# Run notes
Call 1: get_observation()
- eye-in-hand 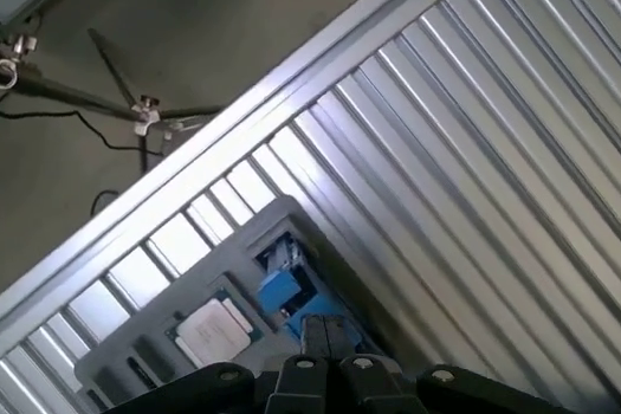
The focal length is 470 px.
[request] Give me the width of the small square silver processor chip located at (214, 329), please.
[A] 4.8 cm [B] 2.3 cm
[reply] [A] 4.8 cm
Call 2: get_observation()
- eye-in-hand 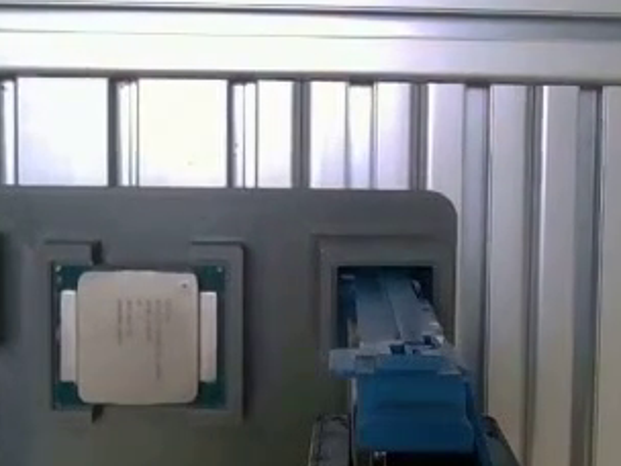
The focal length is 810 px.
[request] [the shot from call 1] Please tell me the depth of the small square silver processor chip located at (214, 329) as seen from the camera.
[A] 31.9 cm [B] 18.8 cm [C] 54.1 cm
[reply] [A] 31.9 cm
